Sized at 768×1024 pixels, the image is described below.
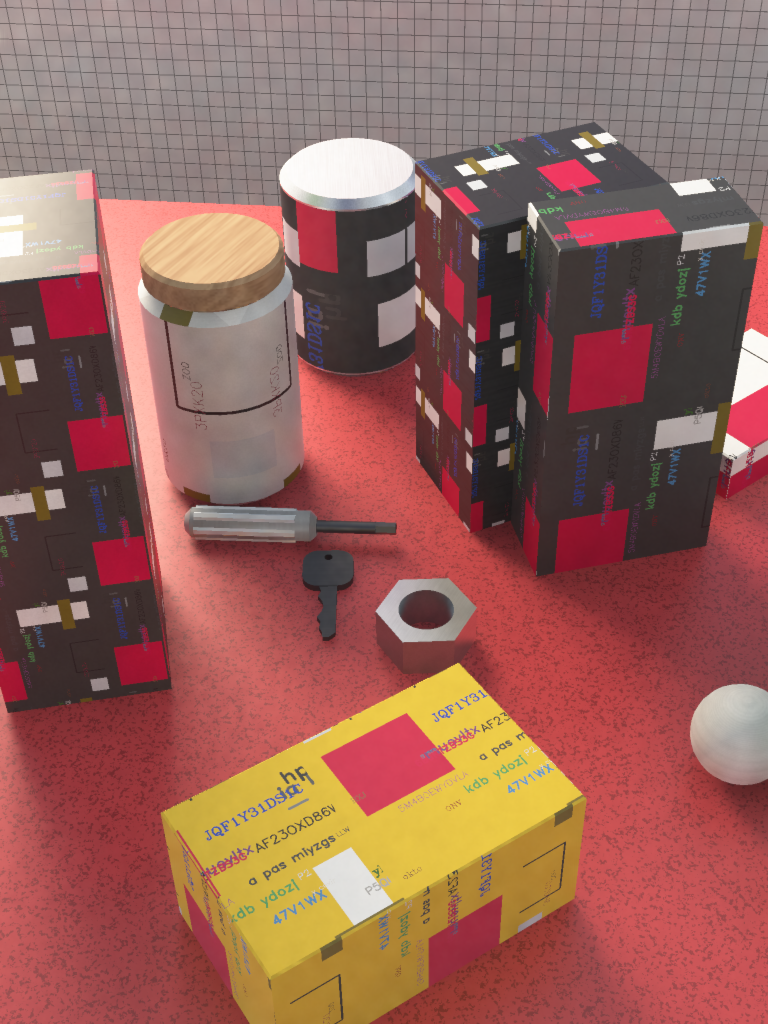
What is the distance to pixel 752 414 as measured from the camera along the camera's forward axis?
717 millimetres

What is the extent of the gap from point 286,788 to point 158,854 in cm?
8.5

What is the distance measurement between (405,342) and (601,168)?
7.74 inches

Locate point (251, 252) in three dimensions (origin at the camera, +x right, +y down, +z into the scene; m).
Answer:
(-0.060, -0.117, 0.644)

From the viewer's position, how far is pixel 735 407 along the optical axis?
721 mm

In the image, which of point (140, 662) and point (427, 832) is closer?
point (427, 832)

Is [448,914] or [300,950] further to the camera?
[448,914]

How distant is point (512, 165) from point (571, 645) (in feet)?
0.697

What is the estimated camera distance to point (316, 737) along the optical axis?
1.702ft

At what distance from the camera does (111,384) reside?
511mm

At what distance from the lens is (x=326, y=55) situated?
1079 millimetres

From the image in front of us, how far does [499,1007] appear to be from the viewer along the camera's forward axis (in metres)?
0.505

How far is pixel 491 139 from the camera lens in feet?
3.637

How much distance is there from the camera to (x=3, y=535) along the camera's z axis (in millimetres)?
547

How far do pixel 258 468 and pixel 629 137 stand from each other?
542 mm

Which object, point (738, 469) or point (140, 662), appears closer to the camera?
point (140, 662)

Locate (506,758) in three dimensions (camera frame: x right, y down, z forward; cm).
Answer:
(4.4, 8.8, 51.0)
